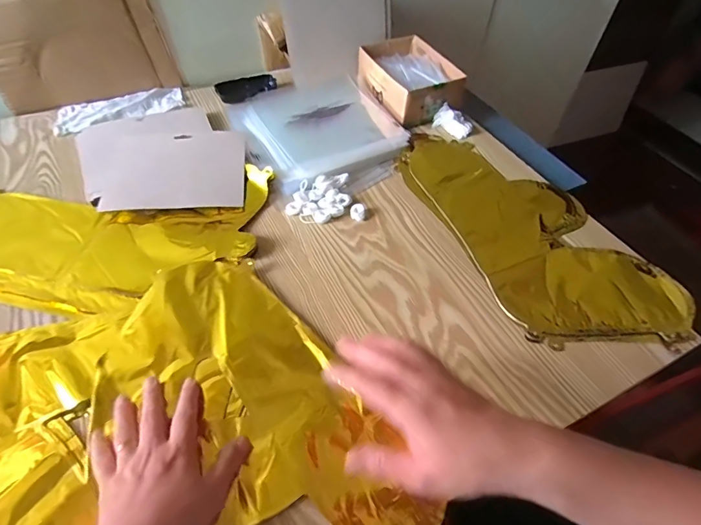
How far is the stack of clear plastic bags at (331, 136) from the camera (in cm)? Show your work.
Edges: (246, 153), (387, 113)
Real size ≈ 24.6 cm
Size in the image = √((387 - 246)² + (153 - 113)²) = 147 px
Focal length ≈ 400 px
Depth = focal length × real size / size in the image = 400 × 24.6 / 147 = 66.9 cm
